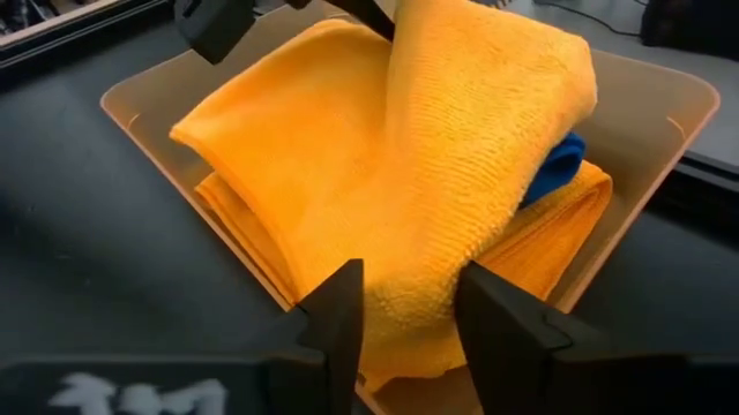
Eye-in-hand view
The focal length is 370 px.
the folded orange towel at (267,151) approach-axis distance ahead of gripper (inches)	3.4
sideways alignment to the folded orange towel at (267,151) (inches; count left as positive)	2.4
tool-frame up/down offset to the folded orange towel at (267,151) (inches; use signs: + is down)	-0.7
